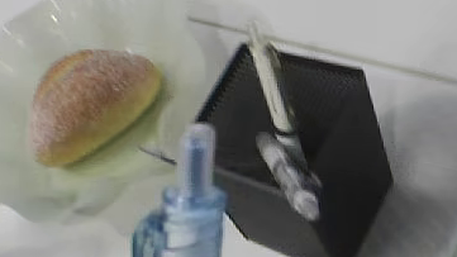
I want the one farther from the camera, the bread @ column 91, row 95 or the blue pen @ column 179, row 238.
the bread
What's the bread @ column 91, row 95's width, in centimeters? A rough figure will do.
about 7 centimeters
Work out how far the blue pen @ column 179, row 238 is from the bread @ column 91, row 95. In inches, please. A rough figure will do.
about 14 inches
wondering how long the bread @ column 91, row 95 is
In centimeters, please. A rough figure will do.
about 11 centimeters
